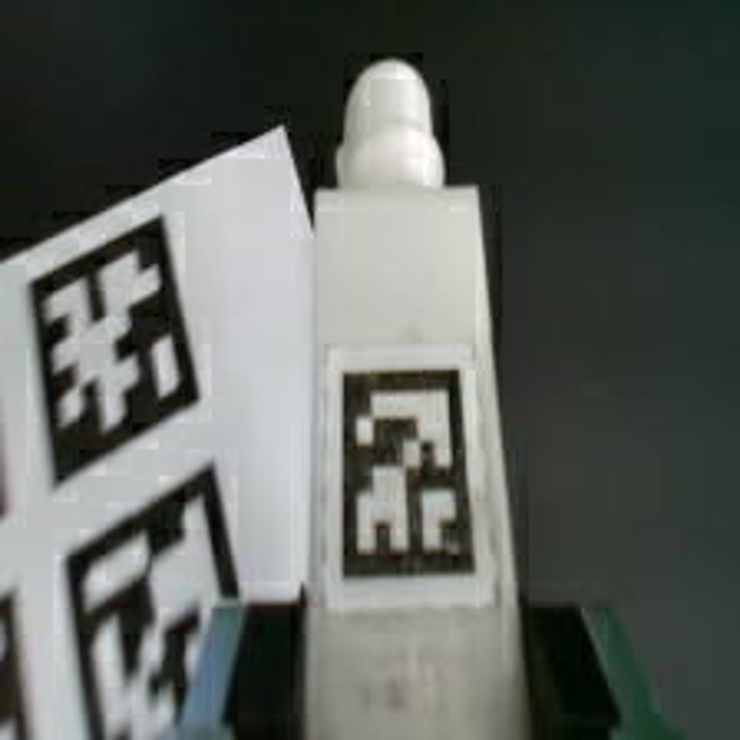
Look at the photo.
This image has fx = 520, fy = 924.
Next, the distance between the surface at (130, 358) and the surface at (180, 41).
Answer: Roughly 83 millimetres in a straight line.
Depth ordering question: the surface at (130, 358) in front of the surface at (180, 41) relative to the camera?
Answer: yes
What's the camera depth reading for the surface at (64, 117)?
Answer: Maybe 197 millimetres.
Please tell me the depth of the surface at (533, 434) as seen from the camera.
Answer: I'd estimate 176 millimetres.
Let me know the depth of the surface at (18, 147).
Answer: I'd say 191 millimetres.
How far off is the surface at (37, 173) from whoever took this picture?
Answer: About 189 millimetres from the camera.
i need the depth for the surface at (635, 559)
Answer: The surface at (635, 559) sits about 167 millimetres away.
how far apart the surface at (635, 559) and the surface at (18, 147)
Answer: I get 229 millimetres.
